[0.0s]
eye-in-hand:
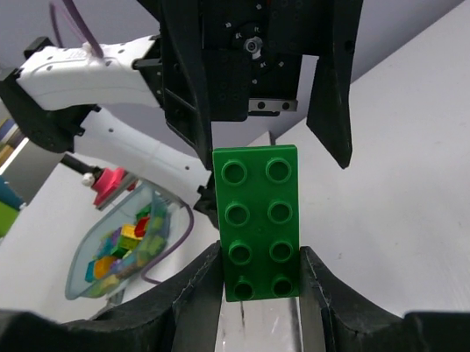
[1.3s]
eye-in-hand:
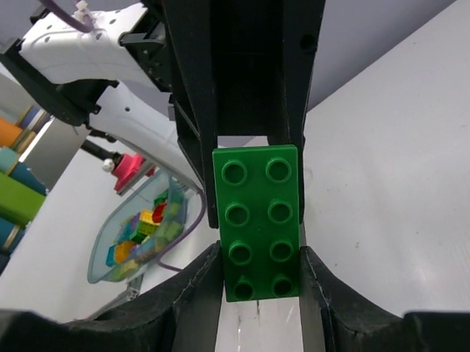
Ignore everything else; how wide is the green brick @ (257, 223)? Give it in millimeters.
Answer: approximately 30 mm
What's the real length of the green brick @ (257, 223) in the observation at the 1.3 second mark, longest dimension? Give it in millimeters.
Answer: approximately 61 mm
